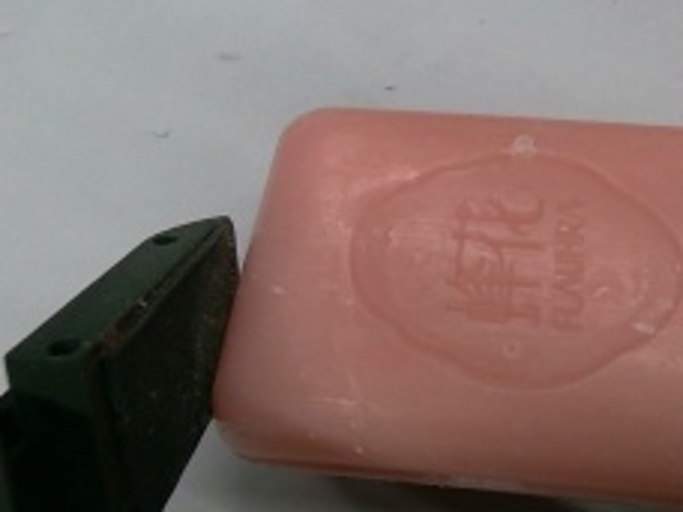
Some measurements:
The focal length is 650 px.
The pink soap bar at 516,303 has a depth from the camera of 0.082 m.
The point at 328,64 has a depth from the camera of 0.139 m.
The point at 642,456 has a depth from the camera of 0.074 m.
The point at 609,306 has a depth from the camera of 0.069 m.
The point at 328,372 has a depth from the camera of 0.085 m.
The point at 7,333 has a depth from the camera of 0.127 m.
